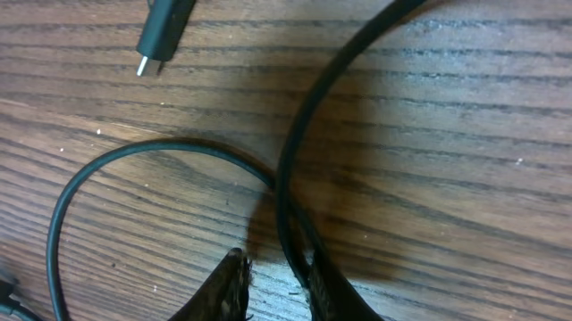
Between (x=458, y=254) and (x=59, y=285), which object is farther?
(x=59, y=285)

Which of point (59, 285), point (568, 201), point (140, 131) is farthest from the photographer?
point (59, 285)

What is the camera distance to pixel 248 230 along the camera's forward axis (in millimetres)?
102

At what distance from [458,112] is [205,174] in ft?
0.27

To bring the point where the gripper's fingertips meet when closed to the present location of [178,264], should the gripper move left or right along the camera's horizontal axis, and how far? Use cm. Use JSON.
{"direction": "left", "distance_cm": 4.0}

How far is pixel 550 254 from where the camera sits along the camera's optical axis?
8.4cm

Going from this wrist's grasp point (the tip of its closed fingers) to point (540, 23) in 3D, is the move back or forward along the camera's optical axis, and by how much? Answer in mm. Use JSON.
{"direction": "back", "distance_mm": 22}

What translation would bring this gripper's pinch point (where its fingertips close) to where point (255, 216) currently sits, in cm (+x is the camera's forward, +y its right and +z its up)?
(0.5, -1.0, 1.5)

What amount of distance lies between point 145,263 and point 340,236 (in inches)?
3.07

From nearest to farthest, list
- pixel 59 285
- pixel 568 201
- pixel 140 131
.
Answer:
pixel 568 201 → pixel 140 131 → pixel 59 285

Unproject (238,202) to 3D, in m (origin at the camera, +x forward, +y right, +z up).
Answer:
(0.100, -0.016, -0.015)

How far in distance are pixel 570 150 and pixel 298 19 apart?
0.08 meters

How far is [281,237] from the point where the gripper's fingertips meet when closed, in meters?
0.009

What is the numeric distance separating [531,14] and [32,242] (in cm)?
19.4

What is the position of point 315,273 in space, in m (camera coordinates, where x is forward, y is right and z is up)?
(0.084, 0.009, -0.033)

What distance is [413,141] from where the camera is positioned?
0.09m

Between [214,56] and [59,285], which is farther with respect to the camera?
[59,285]

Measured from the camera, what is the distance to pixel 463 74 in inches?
3.10

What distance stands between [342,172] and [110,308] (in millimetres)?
115

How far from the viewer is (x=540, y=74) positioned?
0.07 metres

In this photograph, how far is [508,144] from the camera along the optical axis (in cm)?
8.0

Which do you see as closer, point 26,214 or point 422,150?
point 422,150

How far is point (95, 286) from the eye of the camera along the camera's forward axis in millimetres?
123

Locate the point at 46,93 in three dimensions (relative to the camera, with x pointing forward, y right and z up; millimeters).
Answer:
(107, -88, 25)

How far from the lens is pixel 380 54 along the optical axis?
8.2cm

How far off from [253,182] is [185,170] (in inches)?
0.99

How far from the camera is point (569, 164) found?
0.256ft
